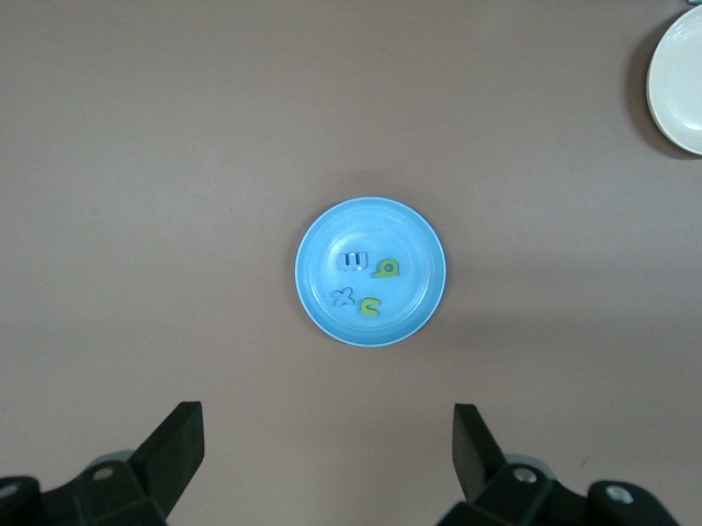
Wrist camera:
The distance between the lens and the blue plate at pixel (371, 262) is 58.2 centimetres.
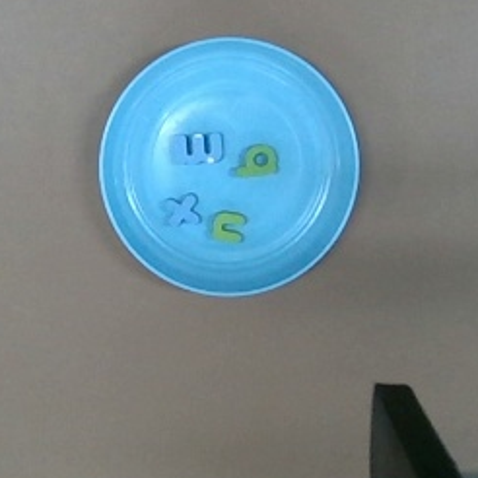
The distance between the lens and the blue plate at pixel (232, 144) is 59.8 centimetres.
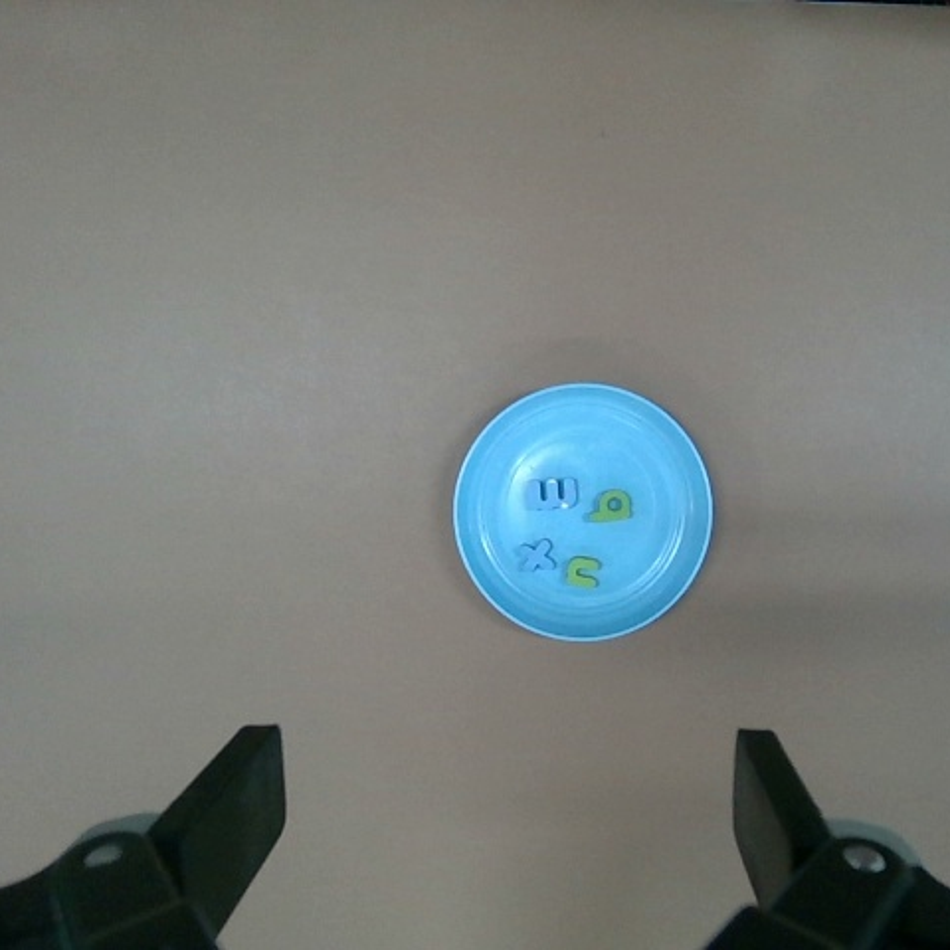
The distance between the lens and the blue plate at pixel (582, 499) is 61.1 centimetres.
